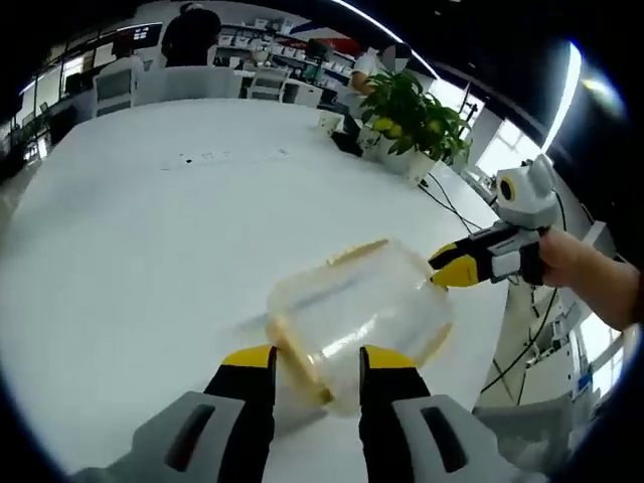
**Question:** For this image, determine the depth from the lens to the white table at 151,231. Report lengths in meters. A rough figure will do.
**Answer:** 0.20

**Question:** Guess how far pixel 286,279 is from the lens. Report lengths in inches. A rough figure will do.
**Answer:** 9

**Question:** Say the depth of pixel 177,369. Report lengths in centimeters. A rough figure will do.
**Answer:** 13

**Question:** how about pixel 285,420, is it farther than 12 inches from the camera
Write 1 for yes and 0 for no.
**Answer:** 0

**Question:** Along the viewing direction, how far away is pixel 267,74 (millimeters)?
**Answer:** 2015

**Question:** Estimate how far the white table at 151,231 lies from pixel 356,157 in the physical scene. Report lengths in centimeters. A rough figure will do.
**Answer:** 56

